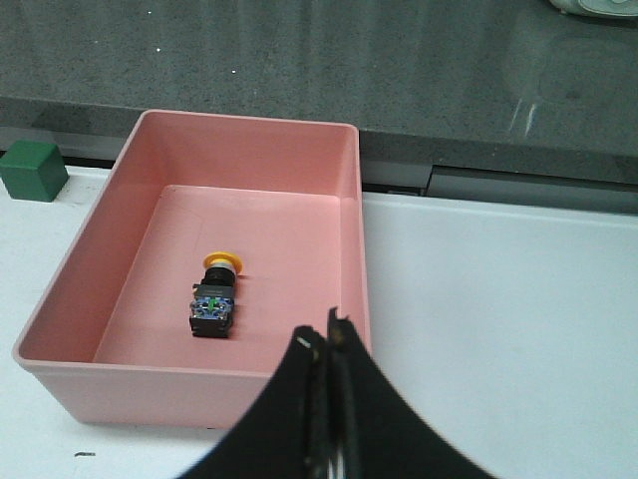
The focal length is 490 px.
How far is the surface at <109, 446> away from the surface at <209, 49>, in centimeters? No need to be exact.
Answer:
51 centimeters
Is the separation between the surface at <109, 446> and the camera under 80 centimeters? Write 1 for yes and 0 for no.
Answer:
1
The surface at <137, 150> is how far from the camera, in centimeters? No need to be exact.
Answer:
51 centimeters
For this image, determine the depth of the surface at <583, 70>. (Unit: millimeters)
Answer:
714 millimeters
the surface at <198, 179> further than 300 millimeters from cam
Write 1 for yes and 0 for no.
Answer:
1
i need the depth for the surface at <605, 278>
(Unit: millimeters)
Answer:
546 millimeters
